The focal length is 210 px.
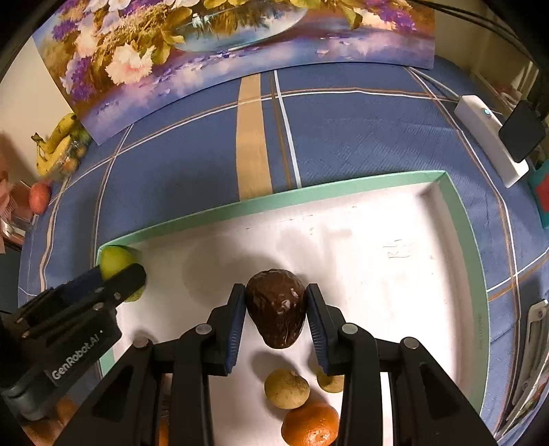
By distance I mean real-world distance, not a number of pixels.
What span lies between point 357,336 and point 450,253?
0.109 metres

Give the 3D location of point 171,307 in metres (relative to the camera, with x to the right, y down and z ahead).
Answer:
(-0.079, 0.056, 0.142)

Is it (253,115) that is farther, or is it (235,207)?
(253,115)

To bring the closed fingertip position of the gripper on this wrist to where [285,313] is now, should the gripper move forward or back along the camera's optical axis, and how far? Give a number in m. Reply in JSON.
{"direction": "back", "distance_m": 0.030}

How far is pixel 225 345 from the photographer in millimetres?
69

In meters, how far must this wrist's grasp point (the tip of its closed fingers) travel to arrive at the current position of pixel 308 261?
0.030

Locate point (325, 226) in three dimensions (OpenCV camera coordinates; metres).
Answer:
(0.035, -0.006, 0.138)

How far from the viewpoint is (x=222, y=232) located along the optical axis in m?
0.151

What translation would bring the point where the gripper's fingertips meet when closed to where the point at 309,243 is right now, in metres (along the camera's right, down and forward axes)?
(0.022, -0.031, 0.008)

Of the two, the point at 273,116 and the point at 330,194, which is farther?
the point at 273,116

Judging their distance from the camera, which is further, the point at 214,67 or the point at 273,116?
the point at 214,67

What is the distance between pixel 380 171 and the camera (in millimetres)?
140

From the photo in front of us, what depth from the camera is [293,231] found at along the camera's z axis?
14.1 cm

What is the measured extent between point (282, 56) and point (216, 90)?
0.097 m

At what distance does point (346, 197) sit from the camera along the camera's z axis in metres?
0.133

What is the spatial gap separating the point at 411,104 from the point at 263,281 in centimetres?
23.5

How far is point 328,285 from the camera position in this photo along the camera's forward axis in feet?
0.418

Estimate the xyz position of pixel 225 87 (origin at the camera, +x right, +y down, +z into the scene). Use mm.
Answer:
(-61, -190, 217)

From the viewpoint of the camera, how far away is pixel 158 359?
0.061 m

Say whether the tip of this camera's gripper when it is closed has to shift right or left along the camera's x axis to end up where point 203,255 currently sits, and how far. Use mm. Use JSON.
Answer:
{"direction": "left", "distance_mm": 52}

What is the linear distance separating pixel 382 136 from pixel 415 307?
139 mm

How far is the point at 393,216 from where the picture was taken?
0.425ft

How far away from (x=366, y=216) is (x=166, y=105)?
0.998ft

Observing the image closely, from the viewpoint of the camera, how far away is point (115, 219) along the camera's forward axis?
18.4 cm

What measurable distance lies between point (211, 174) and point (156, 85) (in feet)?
0.655

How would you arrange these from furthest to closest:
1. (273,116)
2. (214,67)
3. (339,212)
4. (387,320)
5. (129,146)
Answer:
(129,146), (214,67), (273,116), (339,212), (387,320)

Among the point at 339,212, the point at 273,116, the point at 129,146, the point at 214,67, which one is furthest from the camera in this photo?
the point at 129,146
